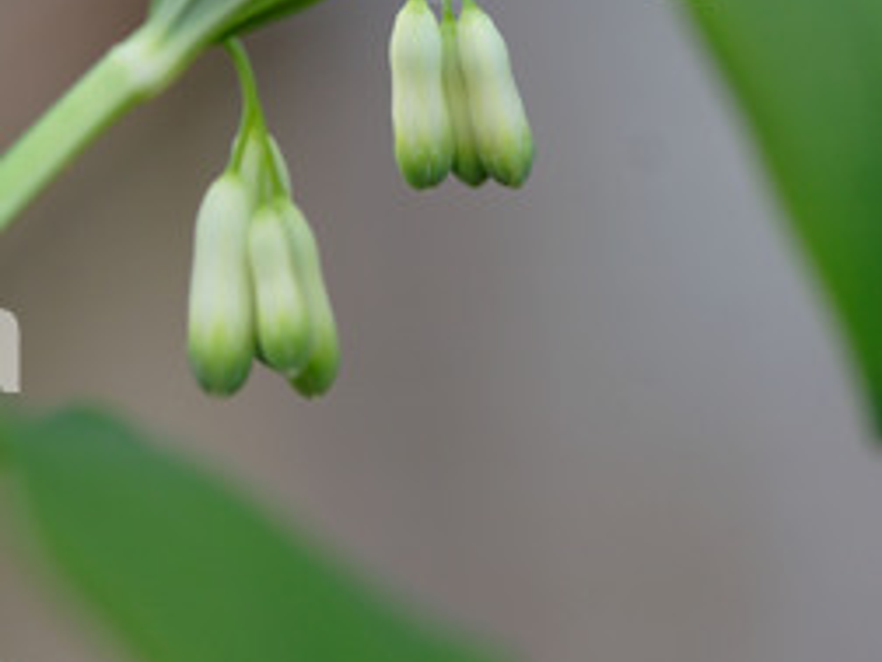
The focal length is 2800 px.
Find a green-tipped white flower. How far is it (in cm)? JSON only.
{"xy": [222, 288], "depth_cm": 21.8}
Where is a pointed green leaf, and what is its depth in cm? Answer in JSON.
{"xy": [778, 22], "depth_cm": 17.0}
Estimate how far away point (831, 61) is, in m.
0.170
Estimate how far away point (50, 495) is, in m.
0.179
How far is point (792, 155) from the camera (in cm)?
16.4
